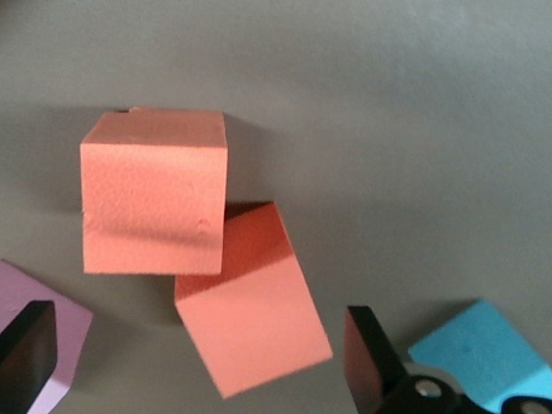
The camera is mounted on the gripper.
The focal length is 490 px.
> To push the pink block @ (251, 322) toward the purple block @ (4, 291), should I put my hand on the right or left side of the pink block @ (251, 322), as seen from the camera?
right
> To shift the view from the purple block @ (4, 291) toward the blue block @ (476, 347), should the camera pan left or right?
right
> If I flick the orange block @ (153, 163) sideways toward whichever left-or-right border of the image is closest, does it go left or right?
left
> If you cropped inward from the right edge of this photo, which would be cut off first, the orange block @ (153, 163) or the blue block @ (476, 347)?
the blue block
